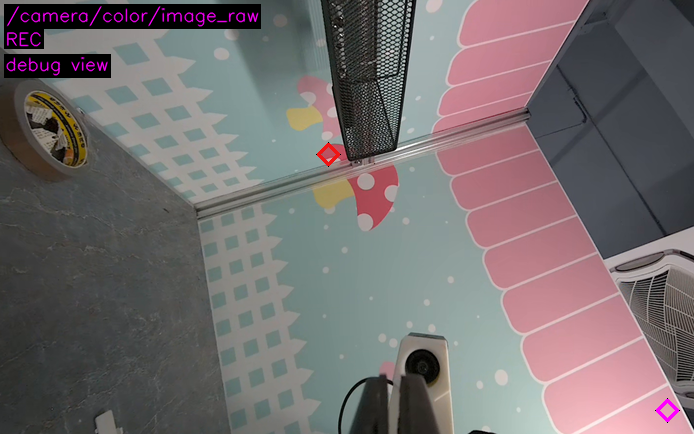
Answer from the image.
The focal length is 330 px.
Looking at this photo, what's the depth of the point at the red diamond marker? The point at the red diamond marker sits about 85.7 centimetres away.
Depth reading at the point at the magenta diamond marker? Somewhere near 64.1 centimetres.
